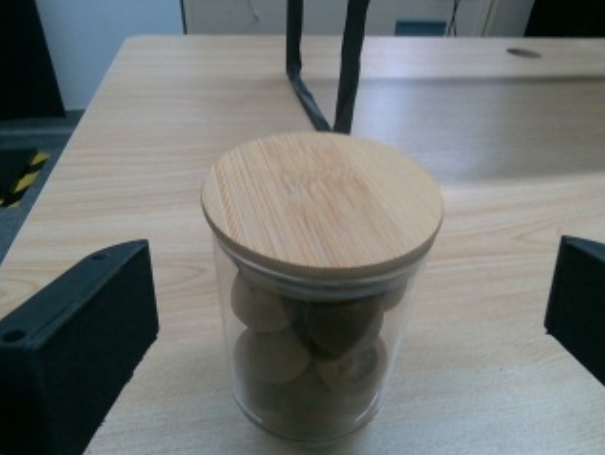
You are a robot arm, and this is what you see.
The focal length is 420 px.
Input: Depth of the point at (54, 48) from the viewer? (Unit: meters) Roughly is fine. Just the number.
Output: 1.42
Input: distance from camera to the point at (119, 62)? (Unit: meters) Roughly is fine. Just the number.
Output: 0.47
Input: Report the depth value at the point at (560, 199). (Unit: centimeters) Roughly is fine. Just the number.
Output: 29
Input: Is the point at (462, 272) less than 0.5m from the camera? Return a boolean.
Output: true
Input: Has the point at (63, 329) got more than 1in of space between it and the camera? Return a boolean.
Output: true
